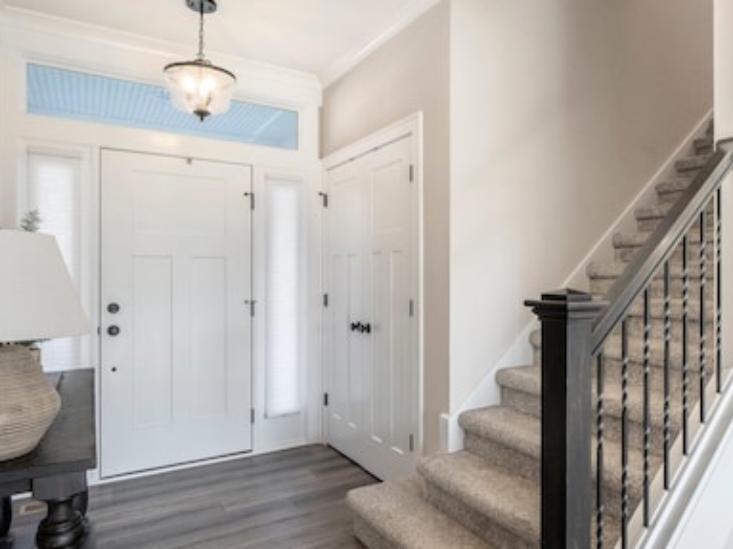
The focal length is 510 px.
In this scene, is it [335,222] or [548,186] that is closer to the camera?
[548,186]

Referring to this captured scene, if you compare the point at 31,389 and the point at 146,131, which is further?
the point at 146,131

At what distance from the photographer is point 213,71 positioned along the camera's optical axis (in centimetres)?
288

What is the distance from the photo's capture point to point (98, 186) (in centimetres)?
336

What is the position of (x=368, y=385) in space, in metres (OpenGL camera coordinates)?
(0.03, -0.73, -3.32)

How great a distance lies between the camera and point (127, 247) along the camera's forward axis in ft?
11.3

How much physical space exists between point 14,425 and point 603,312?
58.2 inches

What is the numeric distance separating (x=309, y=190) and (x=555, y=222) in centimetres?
186

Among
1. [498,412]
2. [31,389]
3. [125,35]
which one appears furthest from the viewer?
[125,35]

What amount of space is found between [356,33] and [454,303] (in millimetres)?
1850

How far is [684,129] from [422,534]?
3.10 metres

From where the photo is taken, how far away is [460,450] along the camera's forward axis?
8.45 feet

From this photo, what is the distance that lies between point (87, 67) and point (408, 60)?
6.45ft

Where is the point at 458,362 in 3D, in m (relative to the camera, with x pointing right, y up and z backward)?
(0.50, -0.47, -2.63)

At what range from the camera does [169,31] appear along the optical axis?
335 centimetres

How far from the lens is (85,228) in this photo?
10.9 ft

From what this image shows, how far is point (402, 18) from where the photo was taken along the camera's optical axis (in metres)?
2.98

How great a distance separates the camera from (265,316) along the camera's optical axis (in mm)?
3824

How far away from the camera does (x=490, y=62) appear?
8.99ft

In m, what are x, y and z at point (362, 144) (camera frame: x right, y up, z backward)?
(0.00, 0.84, -3.36)

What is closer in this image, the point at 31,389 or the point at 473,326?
the point at 31,389

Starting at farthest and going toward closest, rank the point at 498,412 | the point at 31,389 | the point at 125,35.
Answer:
the point at 125,35, the point at 498,412, the point at 31,389

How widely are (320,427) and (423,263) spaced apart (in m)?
1.80
